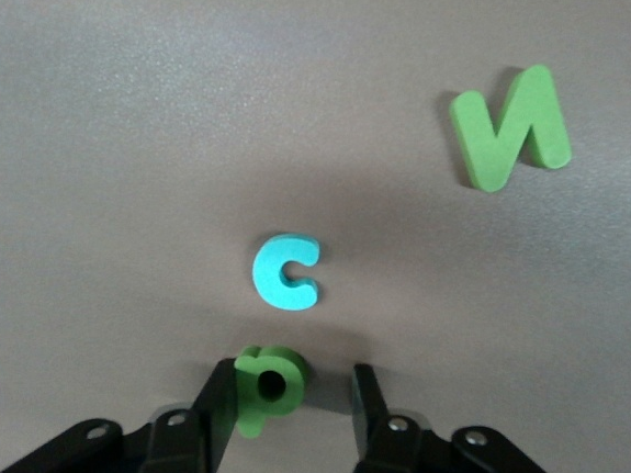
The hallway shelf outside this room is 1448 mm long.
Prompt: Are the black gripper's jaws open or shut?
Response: Open

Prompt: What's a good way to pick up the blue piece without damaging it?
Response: Grip it gently by its outer edges, since squeezing too hard could dent or bend it.

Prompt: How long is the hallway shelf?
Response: The hallway shelf is 1448 mm long.

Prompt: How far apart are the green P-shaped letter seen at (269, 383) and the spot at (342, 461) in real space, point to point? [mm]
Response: about 43 millimetres

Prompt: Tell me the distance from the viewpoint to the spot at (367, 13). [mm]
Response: about 129 millimetres

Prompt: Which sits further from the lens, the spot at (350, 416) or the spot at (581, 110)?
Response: the spot at (350, 416)

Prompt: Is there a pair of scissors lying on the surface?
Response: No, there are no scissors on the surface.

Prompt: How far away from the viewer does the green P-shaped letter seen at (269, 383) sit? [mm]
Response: about 156 millimetres

